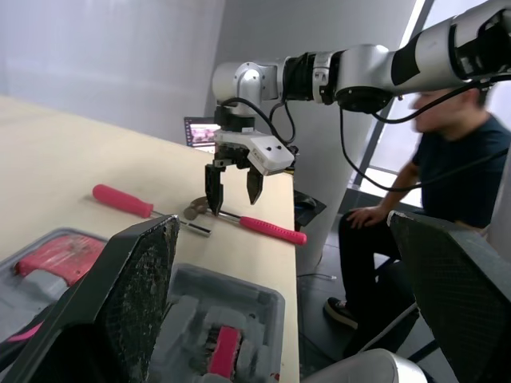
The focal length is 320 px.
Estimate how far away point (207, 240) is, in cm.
40.9
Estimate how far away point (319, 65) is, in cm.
37.8
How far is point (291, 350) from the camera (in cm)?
26.8
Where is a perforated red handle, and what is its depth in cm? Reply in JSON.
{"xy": [295, 237], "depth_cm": 44.4}
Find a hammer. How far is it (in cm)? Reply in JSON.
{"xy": [197, 207], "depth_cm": 46.8}
